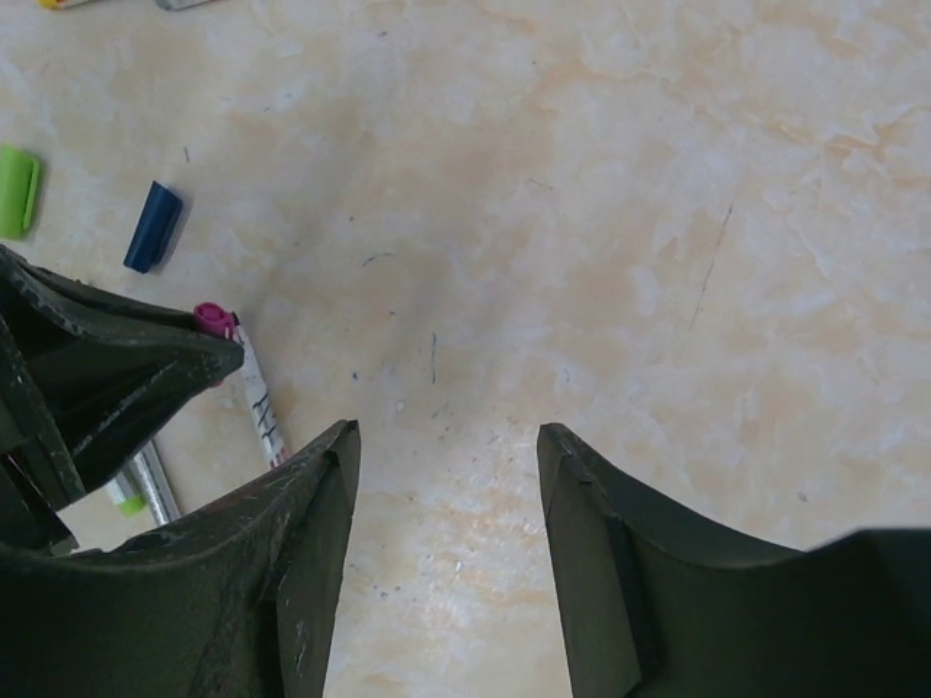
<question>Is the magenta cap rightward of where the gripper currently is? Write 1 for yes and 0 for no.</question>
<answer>0</answer>
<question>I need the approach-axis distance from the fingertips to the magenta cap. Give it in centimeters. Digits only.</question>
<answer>7.5</answer>
